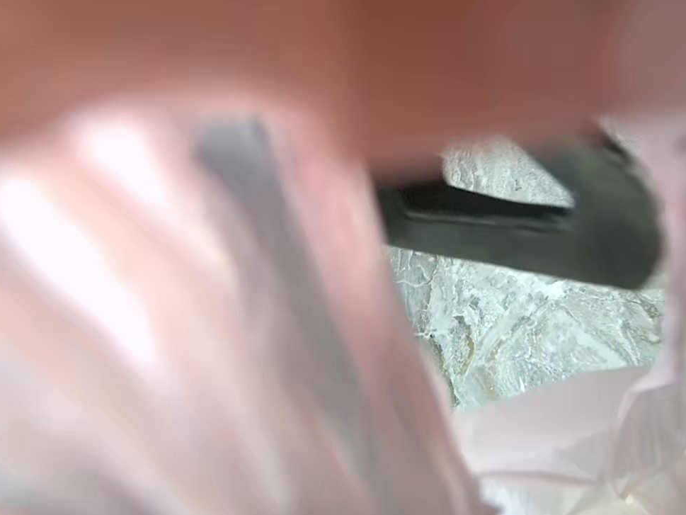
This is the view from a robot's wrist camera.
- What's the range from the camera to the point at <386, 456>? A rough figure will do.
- 8cm
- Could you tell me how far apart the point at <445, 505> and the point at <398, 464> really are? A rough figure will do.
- 1cm
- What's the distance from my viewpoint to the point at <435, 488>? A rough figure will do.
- 8cm
